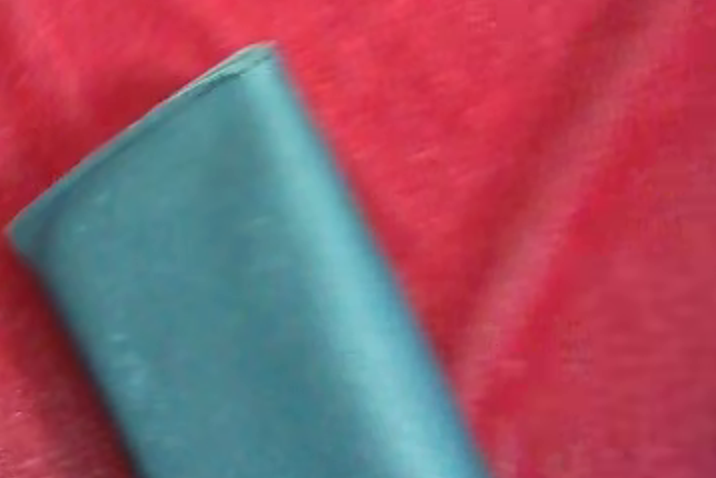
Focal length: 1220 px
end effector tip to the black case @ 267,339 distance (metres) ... 0.13
